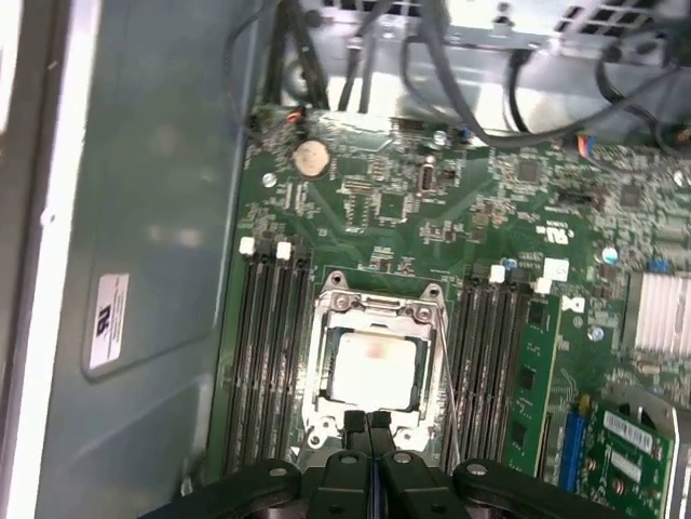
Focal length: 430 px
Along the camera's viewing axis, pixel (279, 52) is 263 millimetres out.
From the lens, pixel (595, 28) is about 239 millimetres away.
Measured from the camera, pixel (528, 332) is 227 millimetres away.
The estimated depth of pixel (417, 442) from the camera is 241 millimetres.
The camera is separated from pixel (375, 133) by 246 millimetres.
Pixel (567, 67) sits 254 millimetres from the camera.
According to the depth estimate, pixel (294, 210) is 248 millimetres from the camera.
